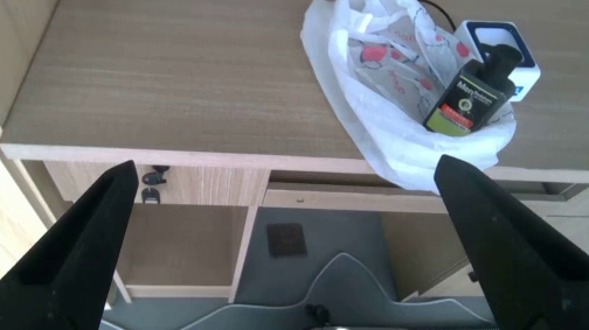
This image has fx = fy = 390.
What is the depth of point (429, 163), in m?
0.43
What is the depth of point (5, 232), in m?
0.60
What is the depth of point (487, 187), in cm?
10.6
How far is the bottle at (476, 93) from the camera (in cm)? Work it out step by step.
Real size: about 6.1 cm
Edge pixels: (456, 75), (496, 110)
Size in the image = sqrt((496 - 456)^2 + (110 - 75)^2) = 53 px
Depth = focal length * real size / size in the image = 390 * 6.1 / 53 = 44.9 cm
